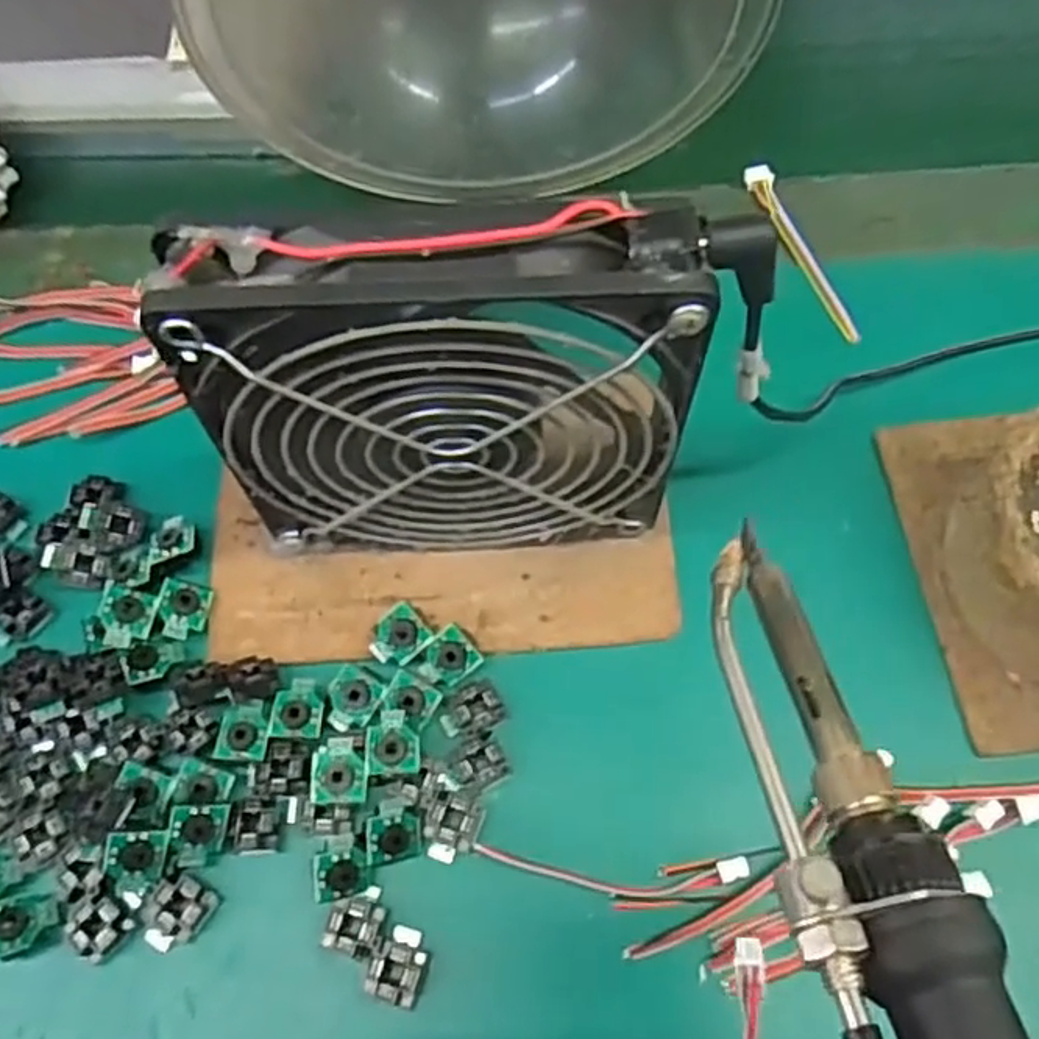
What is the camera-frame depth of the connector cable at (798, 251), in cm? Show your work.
Edge pixels: (752, 166), (848, 343)
Real size across the line of sight ≈ 7.6 cm
Size in the image = √((848 - 752)² + (343 - 166)²) = 201 px
Focal length ≈ 910 px
Distance from the camera = focal length × real size / size in the image = 910 × 7.6 / 201 = 34.4 cm
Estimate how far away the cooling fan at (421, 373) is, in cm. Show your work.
Edge pixels: (142, 326), (776, 282)
Real size across the line of sight ≈ 16.6 cm
Size in the image = √((776 - 142)² + (326 - 282)²) = 636 px
Distance from the camera = focal length × real size / size in the image = 910 × 16.6 / 636 = 23.8 cm
